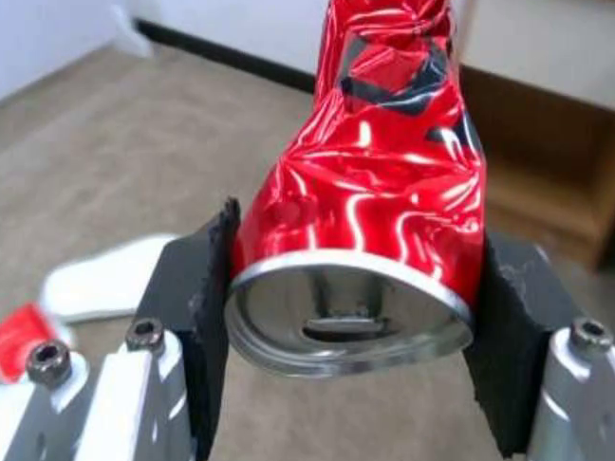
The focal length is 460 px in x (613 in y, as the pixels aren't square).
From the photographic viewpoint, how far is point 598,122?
115.3 cm

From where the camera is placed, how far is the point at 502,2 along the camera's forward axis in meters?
0.909

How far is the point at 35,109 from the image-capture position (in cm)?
119.9

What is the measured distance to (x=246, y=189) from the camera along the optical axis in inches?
42.70

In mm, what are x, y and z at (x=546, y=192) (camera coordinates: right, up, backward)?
(567, 68, -1099)

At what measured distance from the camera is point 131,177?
3.477 feet

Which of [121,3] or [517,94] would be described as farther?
[121,3]

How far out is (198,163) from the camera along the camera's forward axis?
1.134m

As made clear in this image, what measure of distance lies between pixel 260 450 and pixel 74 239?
1.689ft

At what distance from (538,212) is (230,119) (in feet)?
2.631

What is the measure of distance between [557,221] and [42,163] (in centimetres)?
117.3

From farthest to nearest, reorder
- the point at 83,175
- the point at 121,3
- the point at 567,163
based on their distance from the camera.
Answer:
the point at 121,3, the point at 567,163, the point at 83,175

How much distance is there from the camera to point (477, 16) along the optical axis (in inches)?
36.68

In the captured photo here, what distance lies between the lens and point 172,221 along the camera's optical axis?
0.978m

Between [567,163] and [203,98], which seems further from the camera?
[203,98]

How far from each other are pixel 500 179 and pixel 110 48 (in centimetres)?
122.0

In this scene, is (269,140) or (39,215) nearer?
(39,215)

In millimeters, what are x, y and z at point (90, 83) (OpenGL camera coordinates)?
(-627, 319, -1329)

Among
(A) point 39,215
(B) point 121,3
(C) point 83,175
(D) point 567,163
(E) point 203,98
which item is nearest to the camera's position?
(A) point 39,215

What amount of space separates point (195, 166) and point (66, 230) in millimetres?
314

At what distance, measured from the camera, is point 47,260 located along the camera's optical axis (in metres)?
0.859

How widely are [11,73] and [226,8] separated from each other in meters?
0.621

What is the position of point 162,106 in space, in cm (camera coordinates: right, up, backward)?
(-40.5, 26.1, -129.4)
